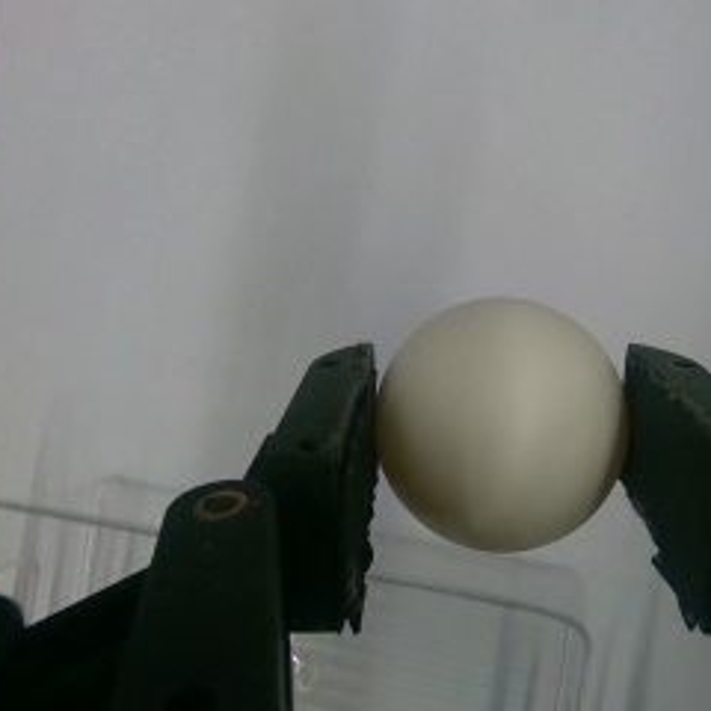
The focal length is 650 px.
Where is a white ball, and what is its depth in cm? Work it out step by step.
Location: (502, 413)
Edges: (502, 300), (502, 549)
Size in pixels = 549 − 300 = 249 px
True size ≈ 3.3 cm
Depth = focal length × true size / size in pixels = 650 × 3.3 / 249 = 8.6 cm
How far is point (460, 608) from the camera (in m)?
0.309
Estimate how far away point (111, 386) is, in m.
0.347
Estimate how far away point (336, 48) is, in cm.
33.0
